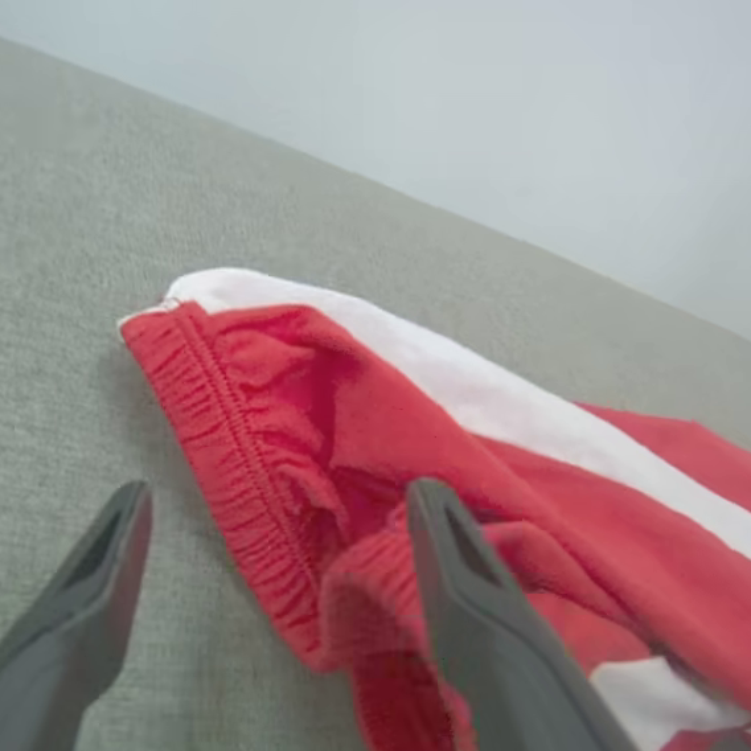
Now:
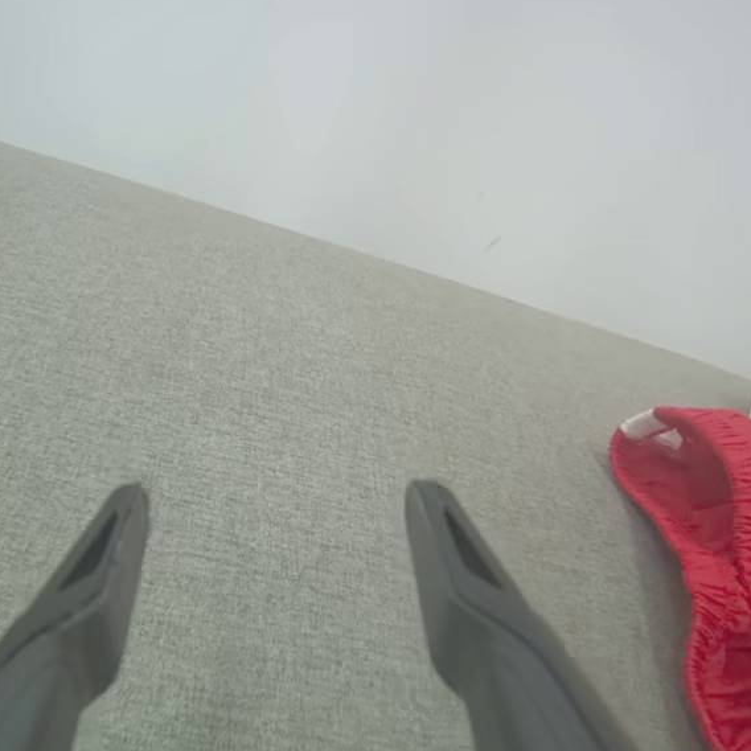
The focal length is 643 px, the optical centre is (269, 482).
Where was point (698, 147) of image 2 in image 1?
[589, 14]
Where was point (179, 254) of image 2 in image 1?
out of view
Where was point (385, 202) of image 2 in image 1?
[239, 53]
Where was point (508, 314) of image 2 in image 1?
[368, 200]
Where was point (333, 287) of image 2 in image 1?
[145, 156]
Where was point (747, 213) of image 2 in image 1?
[632, 97]
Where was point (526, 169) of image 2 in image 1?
[402, 24]
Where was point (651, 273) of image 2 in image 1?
[530, 159]
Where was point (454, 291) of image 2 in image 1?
[306, 169]
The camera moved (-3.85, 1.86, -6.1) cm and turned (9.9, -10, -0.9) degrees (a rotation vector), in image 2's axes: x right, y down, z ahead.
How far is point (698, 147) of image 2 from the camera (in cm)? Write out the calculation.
In image 1: (589, 14)
Lens distortion: too large to triangulate
Depth by eye ≈ 57.7 cm
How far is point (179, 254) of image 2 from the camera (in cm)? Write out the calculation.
In image 1: out of view, so can't triangulate
Depth by eye ≈ 34.4 cm
